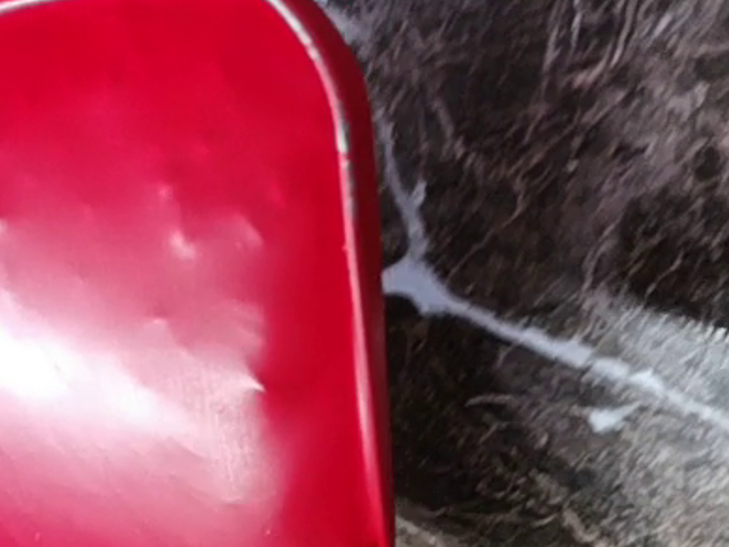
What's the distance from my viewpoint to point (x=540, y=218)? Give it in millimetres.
Maybe 136 mm.
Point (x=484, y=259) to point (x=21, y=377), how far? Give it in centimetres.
The distance is about 10.2 cm.
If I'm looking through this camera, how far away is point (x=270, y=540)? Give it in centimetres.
Estimated at 9.8 cm.
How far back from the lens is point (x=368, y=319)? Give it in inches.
That's 2.8 in.
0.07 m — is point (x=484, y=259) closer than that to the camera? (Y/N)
N
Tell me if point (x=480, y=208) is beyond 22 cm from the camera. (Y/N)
N
